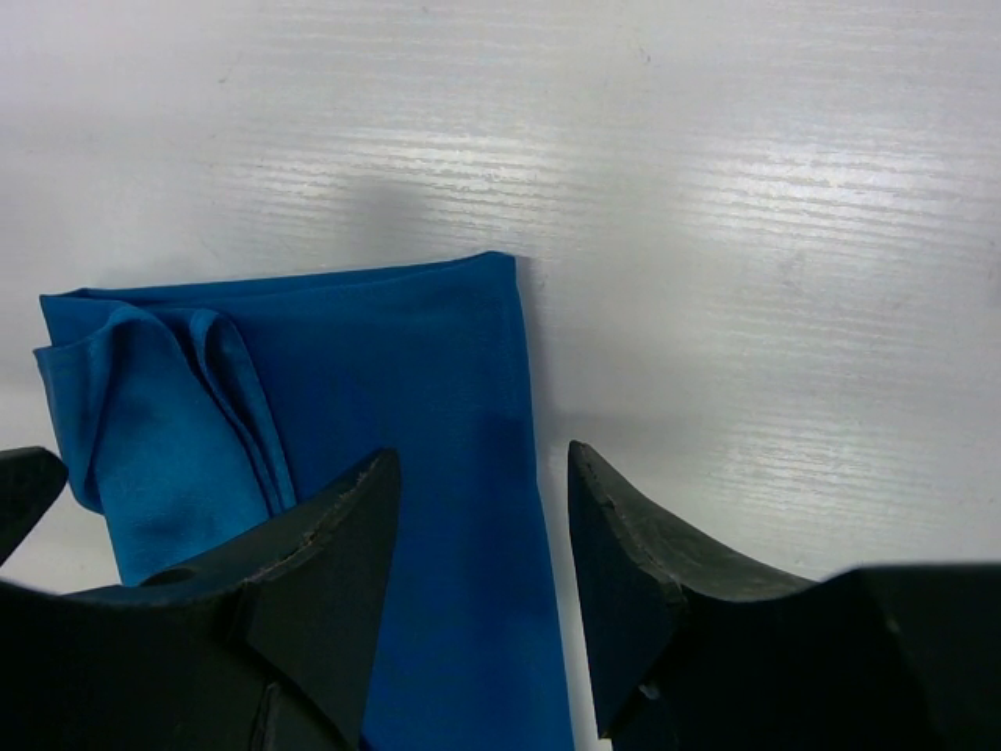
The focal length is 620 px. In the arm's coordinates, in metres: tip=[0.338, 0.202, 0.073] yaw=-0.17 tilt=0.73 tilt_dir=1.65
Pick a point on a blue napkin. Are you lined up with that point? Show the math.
Blue napkin: at (210, 402)
Going straight down, the gripper lands at: (516, 419)
Error right in the picture ≈ -0.102 m
Error up in the picture ≈ 0.004 m
Picture right, in the arm's axes = (cos(yaw), sin(yaw)) = (cos(-0.17), sin(-0.17)) = (0.986, -0.169)
Picture up, in the arm's axes = (-sin(yaw), cos(yaw)) = (0.169, 0.986)
Move = error right · picture right + error up · picture up = -0.102 · (0.986, -0.169) + 0.004 · (0.169, 0.986) = (-0.100, 0.021) m
Target = tip + move = (0.338, 0.202) + (-0.100, 0.021) = (0.238, 0.223) m
Distance to move = √((-0.100)² + 0.021²) = 0.102 m
Lined up (within 0.02 m)? 0.102 ≥ 0.02, so no
